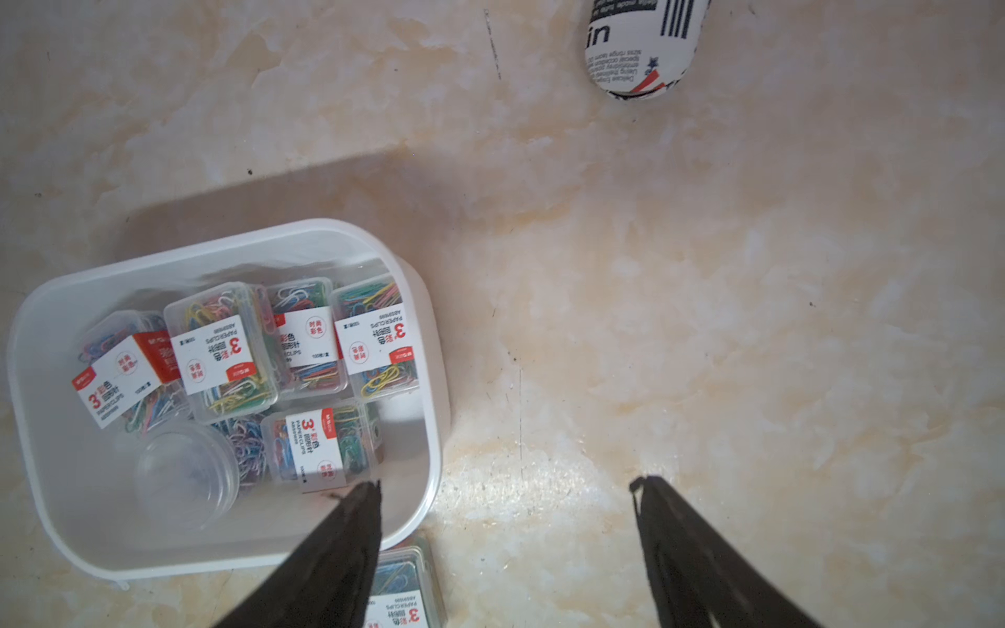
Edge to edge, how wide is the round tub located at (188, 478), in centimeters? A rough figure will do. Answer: approx. 6 centimeters
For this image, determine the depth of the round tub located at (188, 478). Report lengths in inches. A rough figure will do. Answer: approx. 8 inches
